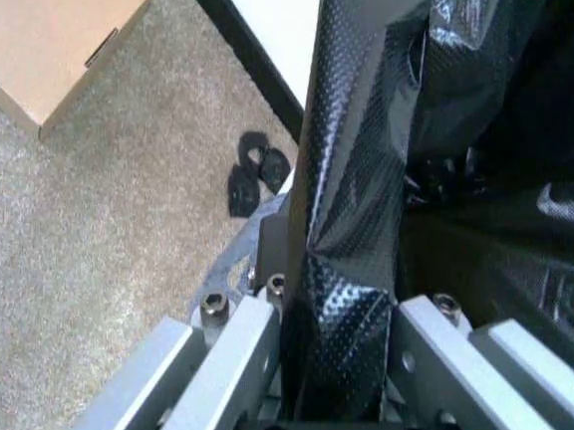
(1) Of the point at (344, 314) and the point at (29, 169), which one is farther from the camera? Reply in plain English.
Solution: The point at (29, 169) sits farther back.
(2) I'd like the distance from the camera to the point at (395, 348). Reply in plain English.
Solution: The point at (395, 348) sits about 8.7 cm away.
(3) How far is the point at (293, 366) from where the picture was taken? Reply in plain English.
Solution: About 8.5 cm from the camera.
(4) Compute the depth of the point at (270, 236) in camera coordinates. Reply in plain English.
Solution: Estimated at 11.8 cm.
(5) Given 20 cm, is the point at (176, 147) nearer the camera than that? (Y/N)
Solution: N
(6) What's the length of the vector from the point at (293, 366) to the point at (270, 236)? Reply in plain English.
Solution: 4.2 cm or so.
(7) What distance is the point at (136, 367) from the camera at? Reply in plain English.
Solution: Roughly 6.9 cm.
